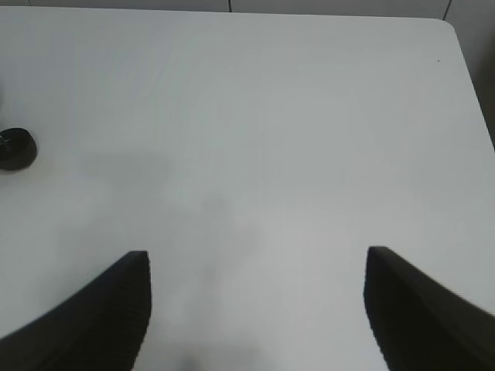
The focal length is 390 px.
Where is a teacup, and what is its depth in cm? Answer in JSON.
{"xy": [15, 149], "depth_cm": 41.7}
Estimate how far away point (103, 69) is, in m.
0.516
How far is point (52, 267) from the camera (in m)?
0.360
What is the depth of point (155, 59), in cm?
53.1
